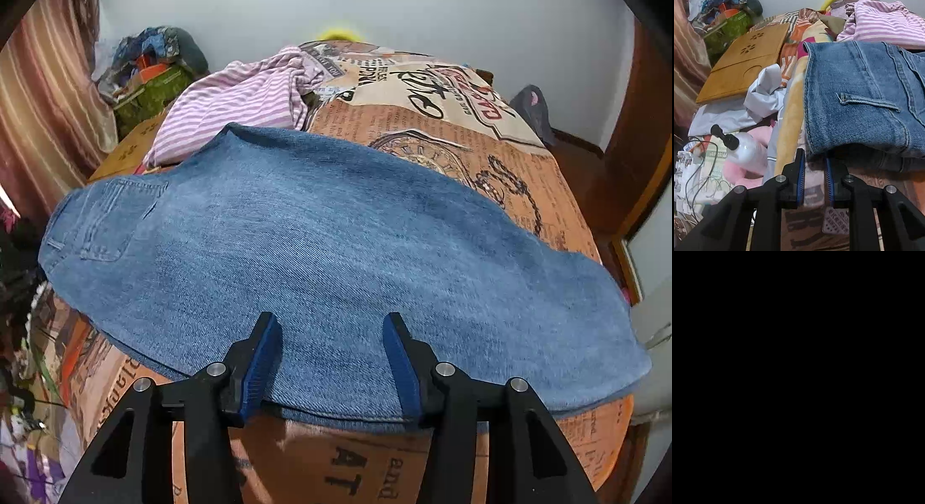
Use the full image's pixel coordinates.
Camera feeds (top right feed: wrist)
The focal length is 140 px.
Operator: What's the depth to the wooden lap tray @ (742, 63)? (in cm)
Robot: about 44.4 centimetres
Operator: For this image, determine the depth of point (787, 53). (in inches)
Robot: about 18.8 inches
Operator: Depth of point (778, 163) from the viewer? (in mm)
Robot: about 145 millimetres
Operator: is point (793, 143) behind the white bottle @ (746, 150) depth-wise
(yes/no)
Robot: no
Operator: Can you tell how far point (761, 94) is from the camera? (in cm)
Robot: about 31.7 centimetres
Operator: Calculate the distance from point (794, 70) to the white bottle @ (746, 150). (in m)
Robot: about 0.291 metres
